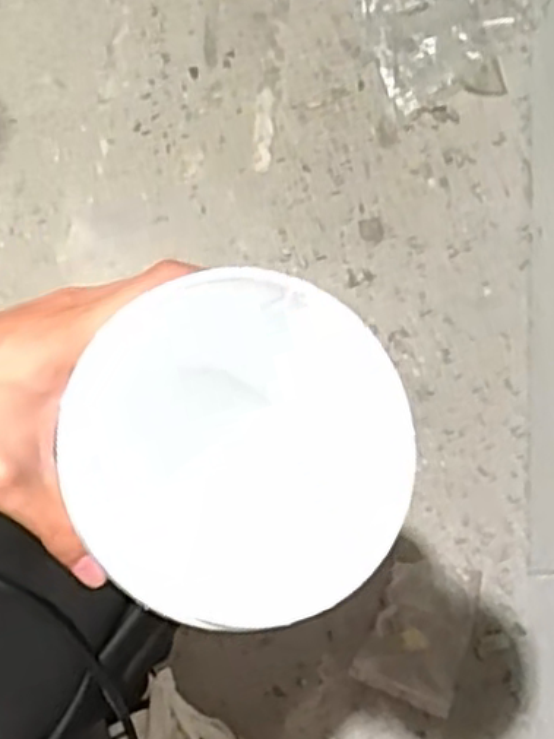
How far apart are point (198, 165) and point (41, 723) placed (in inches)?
25.43

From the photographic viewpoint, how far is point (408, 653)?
2.896 ft

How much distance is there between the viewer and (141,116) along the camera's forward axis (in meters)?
0.956

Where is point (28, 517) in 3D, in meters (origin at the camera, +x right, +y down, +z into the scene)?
(-0.094, 0.056, 0.345)

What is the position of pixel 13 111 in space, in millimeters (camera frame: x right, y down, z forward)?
(-276, -271, 945)

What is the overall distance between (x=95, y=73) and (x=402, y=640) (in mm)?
656

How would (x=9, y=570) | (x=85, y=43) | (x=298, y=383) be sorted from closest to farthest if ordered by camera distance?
(x=298, y=383)
(x=9, y=570)
(x=85, y=43)

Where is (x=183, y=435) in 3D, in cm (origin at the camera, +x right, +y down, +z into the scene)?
(-3.4, 2.4, 33.3)

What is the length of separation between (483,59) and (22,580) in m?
0.773

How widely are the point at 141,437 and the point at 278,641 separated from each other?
23.68 inches

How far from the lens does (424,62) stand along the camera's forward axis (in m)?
0.989

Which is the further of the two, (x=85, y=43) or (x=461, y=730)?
(x=85, y=43)

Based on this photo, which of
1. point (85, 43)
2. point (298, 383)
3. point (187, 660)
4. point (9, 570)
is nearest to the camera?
point (298, 383)

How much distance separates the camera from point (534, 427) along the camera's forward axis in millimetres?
931

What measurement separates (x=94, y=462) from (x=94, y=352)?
39mm

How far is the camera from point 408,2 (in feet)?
3.282

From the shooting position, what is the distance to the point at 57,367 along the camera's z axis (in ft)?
1.151

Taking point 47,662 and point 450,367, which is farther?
point 450,367

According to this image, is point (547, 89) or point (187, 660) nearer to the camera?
point (187, 660)

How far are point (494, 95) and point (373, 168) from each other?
0.506ft

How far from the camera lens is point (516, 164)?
3.223ft

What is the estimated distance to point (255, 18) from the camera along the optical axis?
38.87 inches

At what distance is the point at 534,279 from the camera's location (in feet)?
3.148
